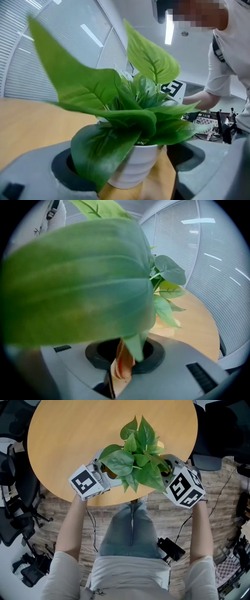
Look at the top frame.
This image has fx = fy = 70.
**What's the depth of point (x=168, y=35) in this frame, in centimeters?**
Looks like 144.2 cm.

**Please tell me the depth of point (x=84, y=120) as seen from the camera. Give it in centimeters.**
Somewhere near 36.5 cm.

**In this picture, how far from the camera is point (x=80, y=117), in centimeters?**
38.3 cm.

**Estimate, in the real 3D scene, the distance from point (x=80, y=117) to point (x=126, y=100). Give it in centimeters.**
The distance is about 39.5 cm.

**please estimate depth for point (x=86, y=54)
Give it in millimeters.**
Approximately 948 mm.

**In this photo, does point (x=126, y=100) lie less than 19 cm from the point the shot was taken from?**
yes

